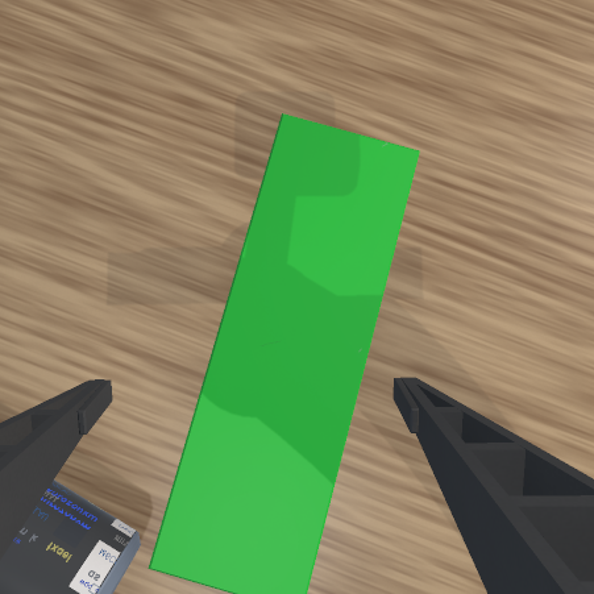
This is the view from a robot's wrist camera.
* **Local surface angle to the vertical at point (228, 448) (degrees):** 90
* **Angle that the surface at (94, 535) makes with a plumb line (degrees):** 26
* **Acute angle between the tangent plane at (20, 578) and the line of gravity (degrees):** 77
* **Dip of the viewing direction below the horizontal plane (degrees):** 84
